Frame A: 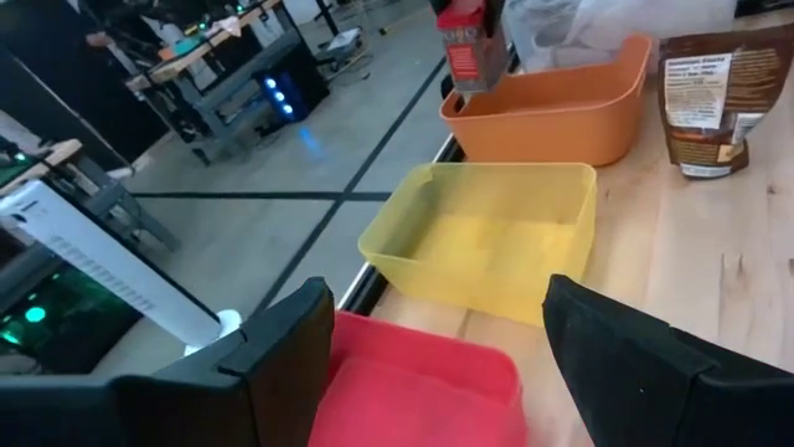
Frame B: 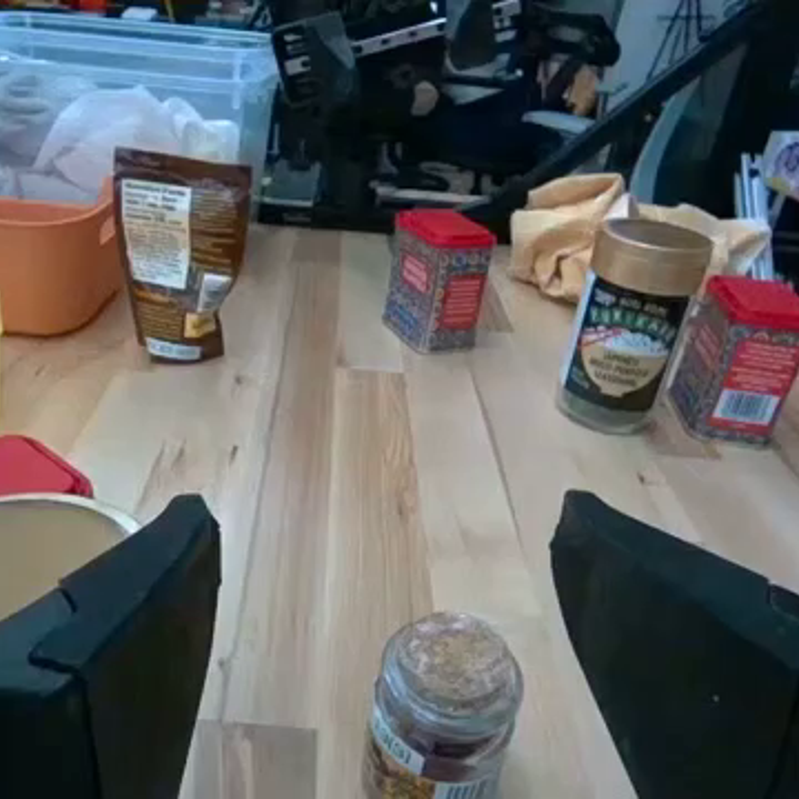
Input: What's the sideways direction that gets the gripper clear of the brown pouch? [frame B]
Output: right
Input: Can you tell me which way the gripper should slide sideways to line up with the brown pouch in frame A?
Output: right
